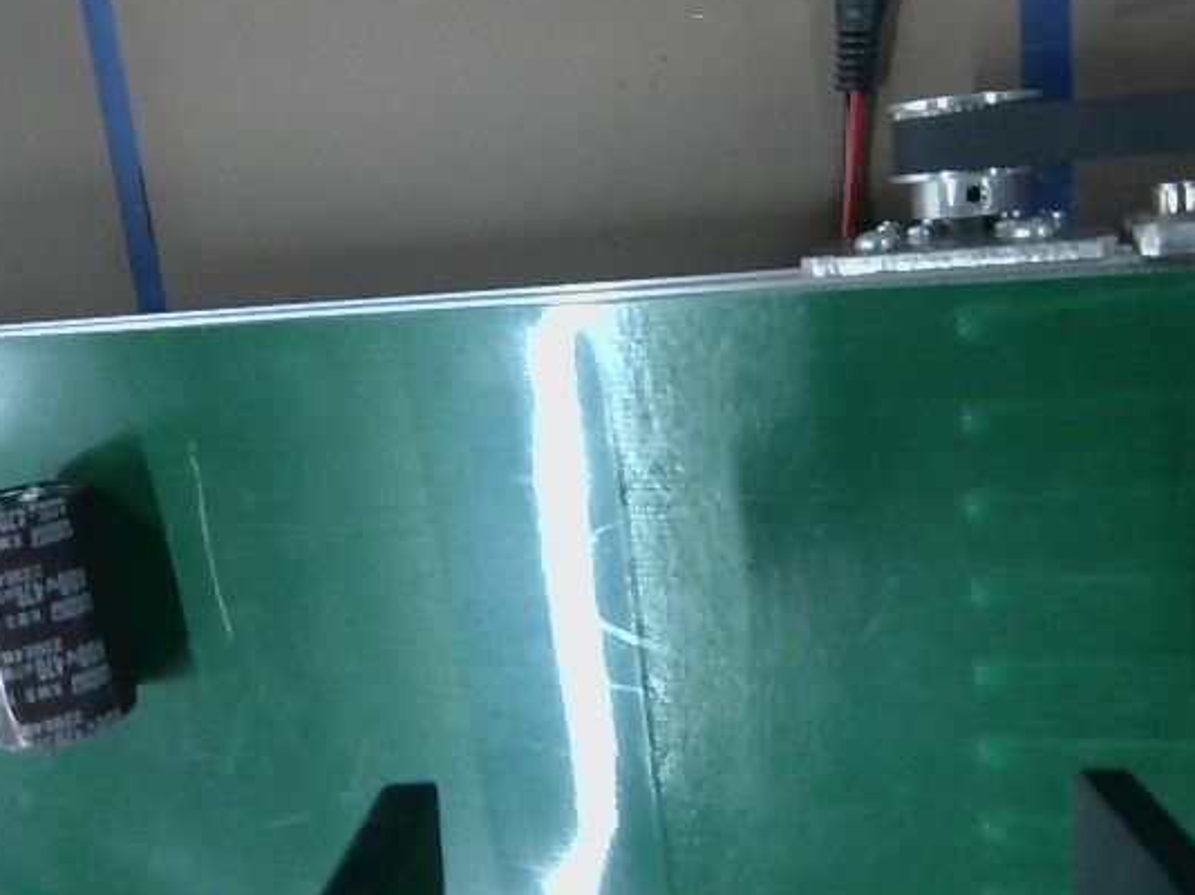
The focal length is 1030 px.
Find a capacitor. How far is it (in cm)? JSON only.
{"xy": [43, 641], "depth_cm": 21.8}
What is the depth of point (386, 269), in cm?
27.2
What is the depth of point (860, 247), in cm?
17.4
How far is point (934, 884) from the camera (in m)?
0.19
